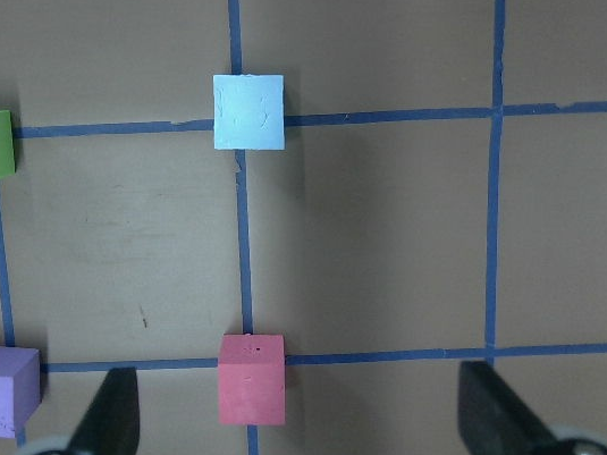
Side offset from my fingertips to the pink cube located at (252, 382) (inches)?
0.6 to the left
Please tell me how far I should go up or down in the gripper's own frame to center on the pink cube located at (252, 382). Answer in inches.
6.2 down
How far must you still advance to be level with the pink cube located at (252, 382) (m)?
0.309
